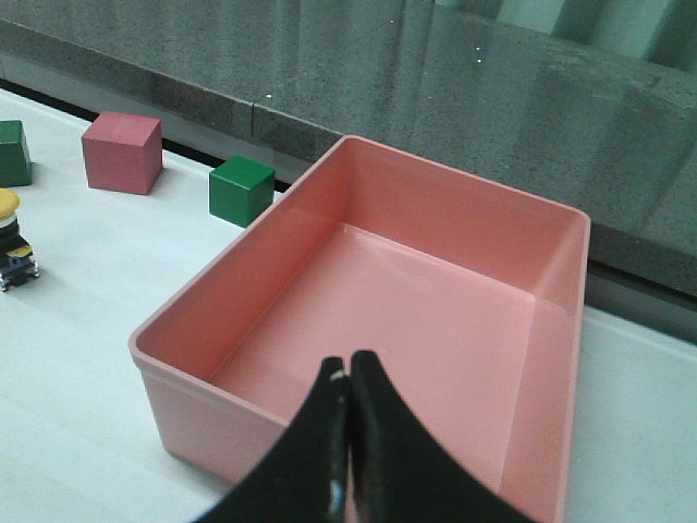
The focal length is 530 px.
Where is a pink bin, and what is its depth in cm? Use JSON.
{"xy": [219, 426], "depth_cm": 29.9}
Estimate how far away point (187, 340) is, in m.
0.35
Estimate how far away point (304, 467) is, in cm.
7.2
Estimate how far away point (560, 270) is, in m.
0.48
